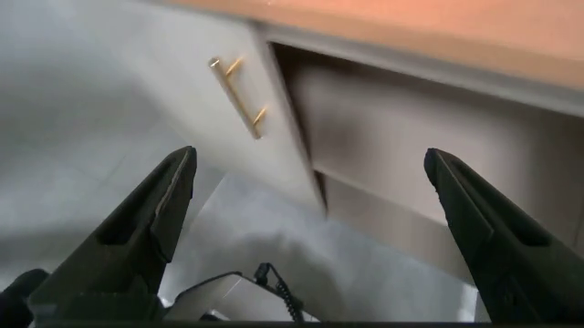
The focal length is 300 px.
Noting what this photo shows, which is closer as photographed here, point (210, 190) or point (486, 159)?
point (486, 159)

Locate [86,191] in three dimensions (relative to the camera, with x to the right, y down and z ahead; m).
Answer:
(-0.443, 0.061, 0.635)

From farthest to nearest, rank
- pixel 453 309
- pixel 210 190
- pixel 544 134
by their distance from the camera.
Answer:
1. pixel 210 190
2. pixel 453 309
3. pixel 544 134

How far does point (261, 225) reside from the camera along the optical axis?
3.160 ft

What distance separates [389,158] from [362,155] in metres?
0.05

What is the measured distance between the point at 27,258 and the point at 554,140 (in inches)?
39.58

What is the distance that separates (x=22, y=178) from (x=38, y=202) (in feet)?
0.20

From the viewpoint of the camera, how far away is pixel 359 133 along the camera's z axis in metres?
0.59

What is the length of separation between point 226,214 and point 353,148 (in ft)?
1.93

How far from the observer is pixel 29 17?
1.453 ft

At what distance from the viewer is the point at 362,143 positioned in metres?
0.58

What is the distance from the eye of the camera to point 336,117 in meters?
0.61

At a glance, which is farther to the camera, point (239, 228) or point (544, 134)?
point (239, 228)

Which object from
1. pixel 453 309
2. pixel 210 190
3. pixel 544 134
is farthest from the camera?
pixel 210 190

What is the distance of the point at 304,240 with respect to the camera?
907 mm

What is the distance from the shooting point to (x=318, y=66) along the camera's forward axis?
2.133ft

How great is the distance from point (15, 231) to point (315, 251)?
68.9 cm

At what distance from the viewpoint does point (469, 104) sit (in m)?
0.56

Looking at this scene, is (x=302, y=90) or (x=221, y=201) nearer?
(x=302, y=90)

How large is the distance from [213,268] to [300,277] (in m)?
0.29

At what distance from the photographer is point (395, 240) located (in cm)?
73.3

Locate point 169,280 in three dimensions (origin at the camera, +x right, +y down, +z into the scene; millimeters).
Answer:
(-411, 390, 990)

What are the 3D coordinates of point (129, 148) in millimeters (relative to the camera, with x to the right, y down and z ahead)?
(-373, -36, 678)
